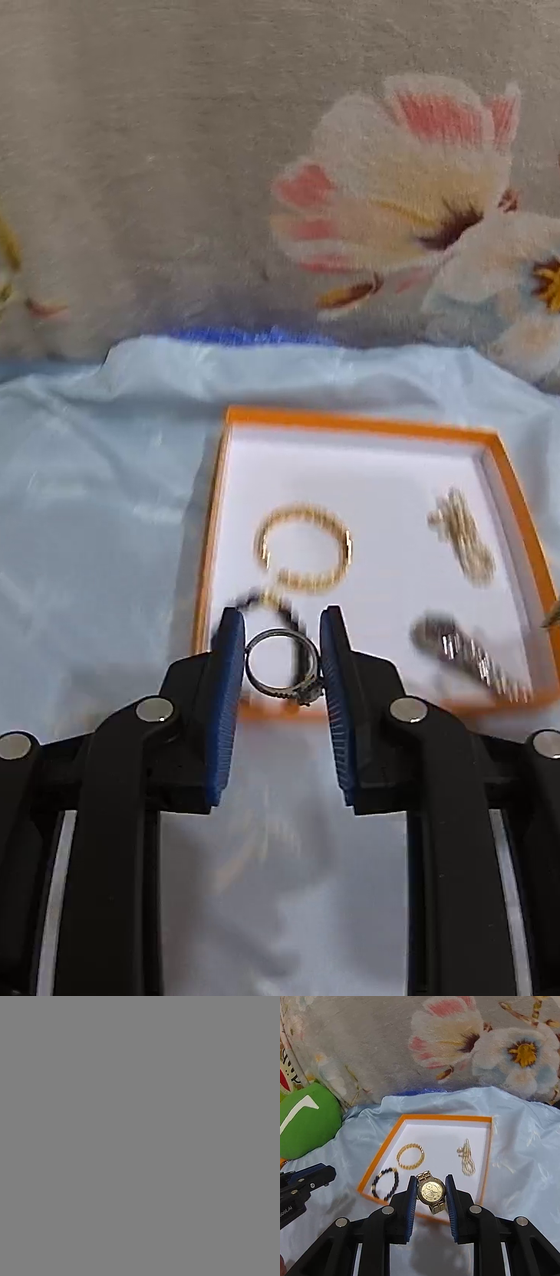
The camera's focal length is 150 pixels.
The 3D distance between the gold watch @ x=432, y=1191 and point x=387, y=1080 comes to 38.8 cm.
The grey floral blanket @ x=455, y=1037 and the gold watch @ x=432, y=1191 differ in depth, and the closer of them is the gold watch.
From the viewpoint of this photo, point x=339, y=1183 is 30.2 cm away.
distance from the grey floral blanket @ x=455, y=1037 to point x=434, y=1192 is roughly 30.4 cm
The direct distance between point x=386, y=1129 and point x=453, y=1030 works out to 29.0 cm.
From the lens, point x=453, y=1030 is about 26.0 cm away.
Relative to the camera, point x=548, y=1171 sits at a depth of 19.3 cm.
